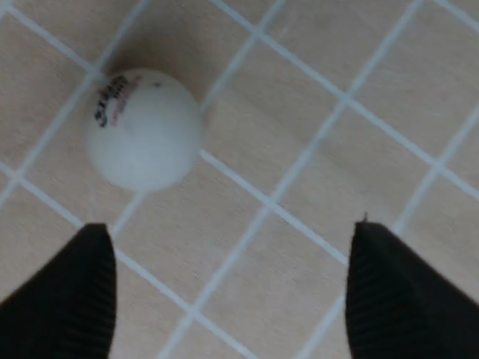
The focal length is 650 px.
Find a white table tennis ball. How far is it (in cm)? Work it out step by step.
Pixel: (144, 131)
Edges: (130, 190), (159, 72)
Apparent size = √((159 − 130)² + (190 − 72)²) = 122 px
Physical size ≈ 3.9 cm
Depth = focal length × physical size / apparent size = 650 × 3.9 / 122 = 20.8 cm
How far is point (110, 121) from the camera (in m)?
0.197
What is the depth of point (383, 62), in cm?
23.3
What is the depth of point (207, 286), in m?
0.233
